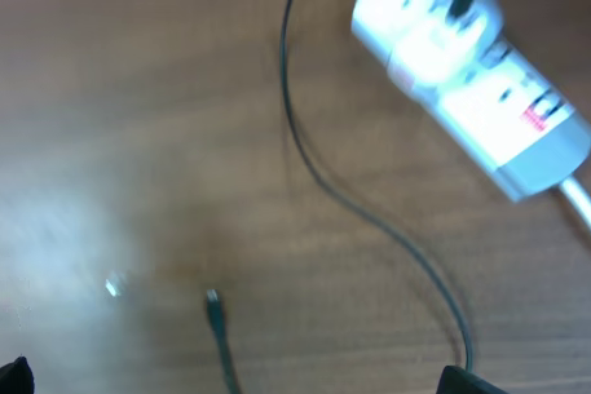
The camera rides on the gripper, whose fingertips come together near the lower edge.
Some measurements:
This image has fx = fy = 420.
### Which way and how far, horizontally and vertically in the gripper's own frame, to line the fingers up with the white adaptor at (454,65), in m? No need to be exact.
right 0.15, up 0.06

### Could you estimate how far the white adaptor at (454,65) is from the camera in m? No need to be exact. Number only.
0.29

